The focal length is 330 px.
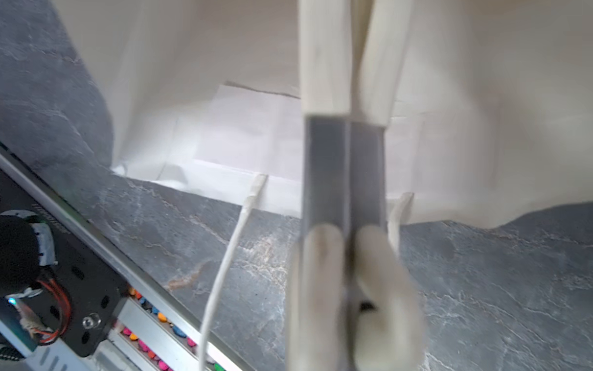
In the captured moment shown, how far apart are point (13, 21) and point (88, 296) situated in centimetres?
25.0

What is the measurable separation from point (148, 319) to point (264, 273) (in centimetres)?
11.4

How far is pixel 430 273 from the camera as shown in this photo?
0.213 meters

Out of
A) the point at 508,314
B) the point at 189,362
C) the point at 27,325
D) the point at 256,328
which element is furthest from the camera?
the point at 27,325

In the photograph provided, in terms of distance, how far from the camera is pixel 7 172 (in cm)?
34.3

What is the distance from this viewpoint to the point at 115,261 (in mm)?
301

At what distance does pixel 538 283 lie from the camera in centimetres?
19.1

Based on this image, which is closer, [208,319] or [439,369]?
[439,369]

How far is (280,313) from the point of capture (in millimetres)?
247

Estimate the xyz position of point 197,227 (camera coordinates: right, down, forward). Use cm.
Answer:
(-7.7, 3.3, 27.5)

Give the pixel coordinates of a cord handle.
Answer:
(218, 287)

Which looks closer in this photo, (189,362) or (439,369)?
(439,369)

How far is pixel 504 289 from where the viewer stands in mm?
197

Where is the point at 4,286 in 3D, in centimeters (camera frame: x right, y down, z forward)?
(-22.4, 7.5, 28.4)

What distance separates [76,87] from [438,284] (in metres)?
0.340

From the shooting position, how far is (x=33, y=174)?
338 mm

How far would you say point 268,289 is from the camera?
0.252 meters

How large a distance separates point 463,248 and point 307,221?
0.185m
